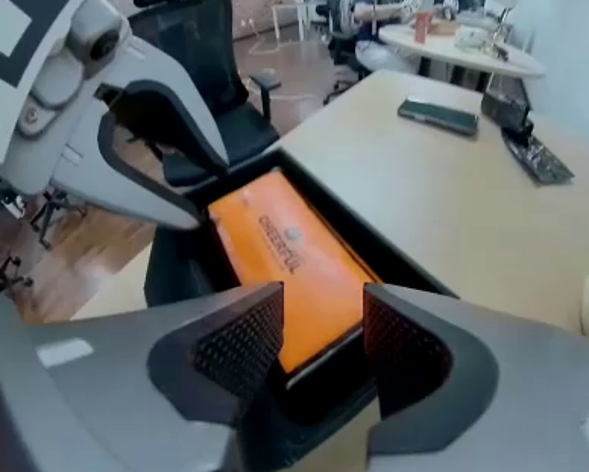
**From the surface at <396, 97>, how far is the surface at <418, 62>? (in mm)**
1177 mm

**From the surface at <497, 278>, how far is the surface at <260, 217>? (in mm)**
260 mm

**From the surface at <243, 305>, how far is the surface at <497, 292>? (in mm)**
260 mm

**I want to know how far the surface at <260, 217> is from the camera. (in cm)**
18 cm

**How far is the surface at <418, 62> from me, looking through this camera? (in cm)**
107 cm

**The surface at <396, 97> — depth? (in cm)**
43 cm

